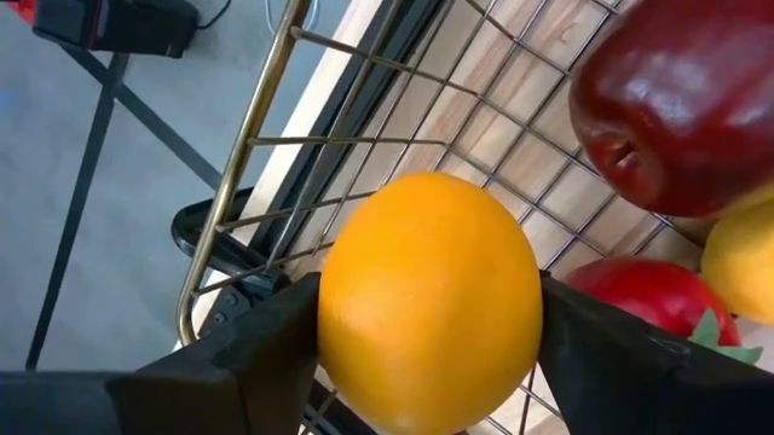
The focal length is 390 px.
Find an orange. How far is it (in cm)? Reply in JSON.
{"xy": [429, 303], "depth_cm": 7.7}
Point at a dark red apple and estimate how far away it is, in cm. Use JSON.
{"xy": [683, 97], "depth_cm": 10.5}
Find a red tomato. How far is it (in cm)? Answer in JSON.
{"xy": [641, 296], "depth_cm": 14.3}
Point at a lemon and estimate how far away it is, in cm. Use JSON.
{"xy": [740, 260], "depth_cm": 13.9}
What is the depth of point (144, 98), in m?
1.33
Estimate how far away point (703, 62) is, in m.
0.10
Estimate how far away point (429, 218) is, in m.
0.09
